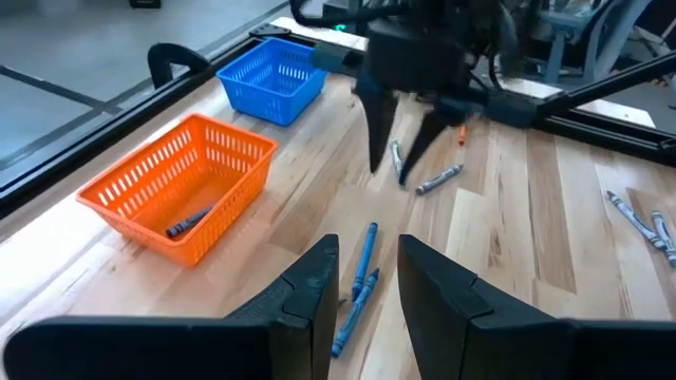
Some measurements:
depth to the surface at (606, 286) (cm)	34.5
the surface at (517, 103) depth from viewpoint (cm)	23.7
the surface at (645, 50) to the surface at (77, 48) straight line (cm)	523.7
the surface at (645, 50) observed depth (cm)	358.7
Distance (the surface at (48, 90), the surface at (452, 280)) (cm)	263.9
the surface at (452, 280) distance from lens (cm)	7.3
